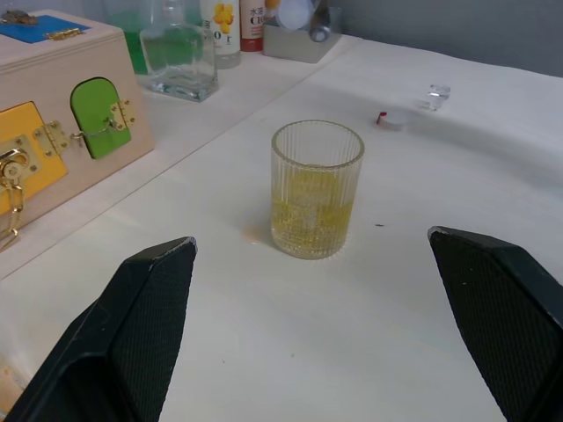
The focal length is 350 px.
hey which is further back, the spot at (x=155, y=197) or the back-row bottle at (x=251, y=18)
back-row bottle at (x=251, y=18)
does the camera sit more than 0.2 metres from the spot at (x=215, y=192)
yes
